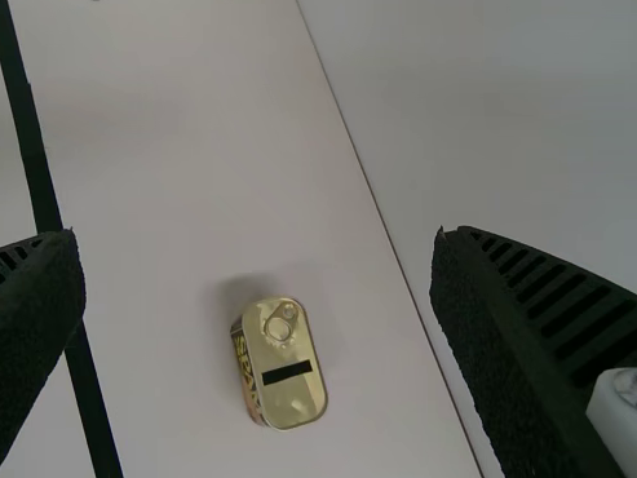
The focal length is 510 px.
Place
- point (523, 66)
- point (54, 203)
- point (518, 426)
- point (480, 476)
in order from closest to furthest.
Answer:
point (518, 426)
point (523, 66)
point (54, 203)
point (480, 476)

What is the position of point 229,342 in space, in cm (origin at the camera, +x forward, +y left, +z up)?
(44.1, 7.7, -8.9)

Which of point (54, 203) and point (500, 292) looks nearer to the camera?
point (500, 292)

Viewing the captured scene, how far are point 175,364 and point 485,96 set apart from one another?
1.082 feet

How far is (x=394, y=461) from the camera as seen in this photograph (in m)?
0.470

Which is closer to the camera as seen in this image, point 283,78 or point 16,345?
point 16,345

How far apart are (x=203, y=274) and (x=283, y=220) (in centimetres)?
9.6

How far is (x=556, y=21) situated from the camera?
13.18 inches

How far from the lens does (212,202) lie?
47.2 cm

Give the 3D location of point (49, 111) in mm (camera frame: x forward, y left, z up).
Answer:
(434, 240, 113)

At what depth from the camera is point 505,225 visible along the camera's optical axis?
1.359 ft

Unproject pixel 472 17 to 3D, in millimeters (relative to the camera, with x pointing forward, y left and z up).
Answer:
(389, -119, 172)

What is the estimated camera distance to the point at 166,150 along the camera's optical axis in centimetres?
46.8

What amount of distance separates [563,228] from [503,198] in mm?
54

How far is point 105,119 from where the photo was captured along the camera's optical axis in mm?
453

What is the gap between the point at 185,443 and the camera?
40.4cm

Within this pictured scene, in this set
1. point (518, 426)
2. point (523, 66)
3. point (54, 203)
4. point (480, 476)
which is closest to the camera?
point (518, 426)

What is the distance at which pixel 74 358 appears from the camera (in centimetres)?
39.0

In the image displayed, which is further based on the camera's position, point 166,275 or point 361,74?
point 361,74

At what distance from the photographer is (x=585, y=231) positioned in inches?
14.07

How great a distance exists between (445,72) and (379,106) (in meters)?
0.095

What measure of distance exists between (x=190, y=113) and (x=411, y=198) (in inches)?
9.15

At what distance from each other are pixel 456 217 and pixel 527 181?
82 millimetres
